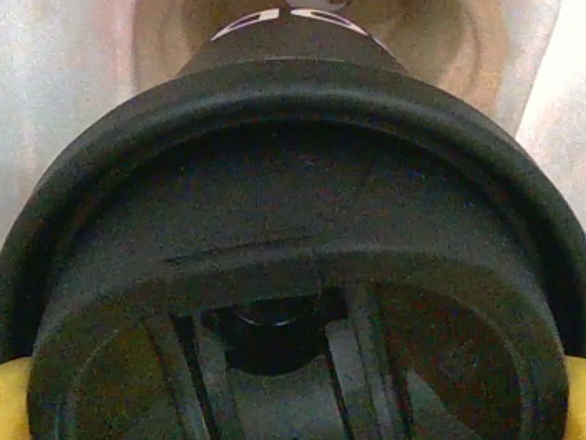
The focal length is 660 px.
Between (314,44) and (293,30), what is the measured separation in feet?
0.039

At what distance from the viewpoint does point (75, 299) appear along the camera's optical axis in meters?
0.071

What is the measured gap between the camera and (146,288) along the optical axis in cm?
6.8

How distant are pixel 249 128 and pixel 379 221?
0.068 ft

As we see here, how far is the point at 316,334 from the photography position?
0.080 m

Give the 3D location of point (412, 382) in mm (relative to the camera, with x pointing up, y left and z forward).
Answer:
(-19, -14, 80)

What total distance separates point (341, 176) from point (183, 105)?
2.0cm

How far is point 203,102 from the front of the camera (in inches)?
2.98

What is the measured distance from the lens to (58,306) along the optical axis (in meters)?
0.073

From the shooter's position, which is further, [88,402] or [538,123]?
[538,123]

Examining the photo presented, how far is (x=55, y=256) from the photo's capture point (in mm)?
86

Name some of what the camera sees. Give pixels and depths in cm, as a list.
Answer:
- takeout coffee (297,246): 6.7 cm

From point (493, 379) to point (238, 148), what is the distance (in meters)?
0.041

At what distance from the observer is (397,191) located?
0.075 meters

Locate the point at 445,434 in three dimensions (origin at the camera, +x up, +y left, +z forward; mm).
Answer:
(-26, -19, 83)

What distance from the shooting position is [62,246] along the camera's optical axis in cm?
8.5

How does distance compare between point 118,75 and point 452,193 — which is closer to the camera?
point 452,193
